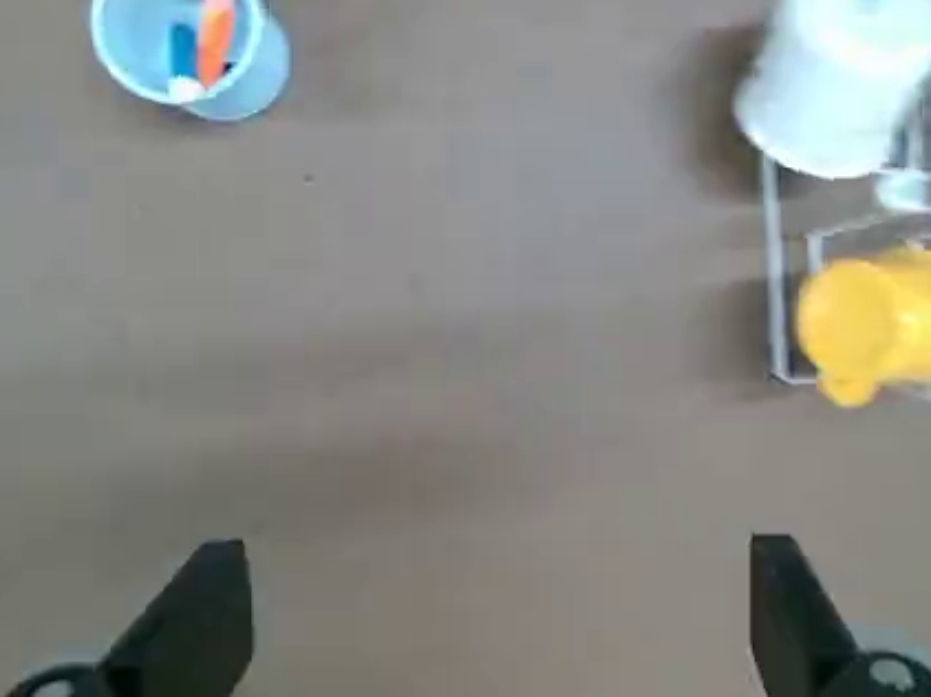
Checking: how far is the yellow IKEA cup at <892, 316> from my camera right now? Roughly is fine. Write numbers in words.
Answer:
Four hundred twenty-eight millimetres.
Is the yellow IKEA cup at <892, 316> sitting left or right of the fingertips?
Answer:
Right.
